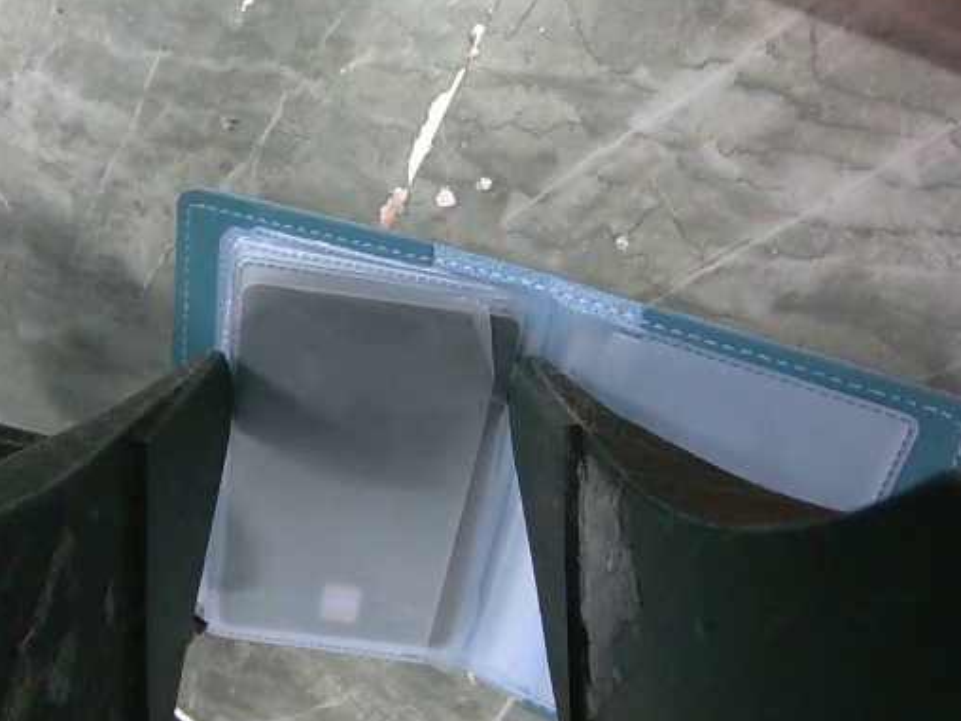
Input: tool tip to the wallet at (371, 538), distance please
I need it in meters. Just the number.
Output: 0.039
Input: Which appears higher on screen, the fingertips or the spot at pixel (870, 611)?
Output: the fingertips
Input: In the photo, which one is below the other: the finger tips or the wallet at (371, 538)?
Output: the wallet at (371, 538)
